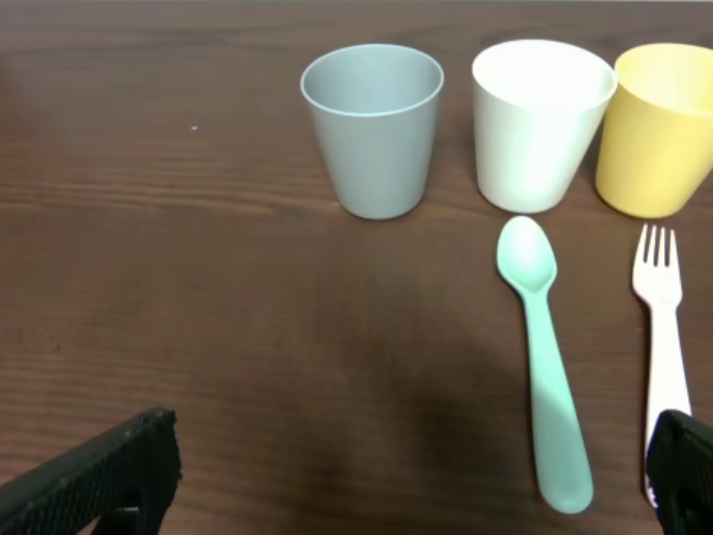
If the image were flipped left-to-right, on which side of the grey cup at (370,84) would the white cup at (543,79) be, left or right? left
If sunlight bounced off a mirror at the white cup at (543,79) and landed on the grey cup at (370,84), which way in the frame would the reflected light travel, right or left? left
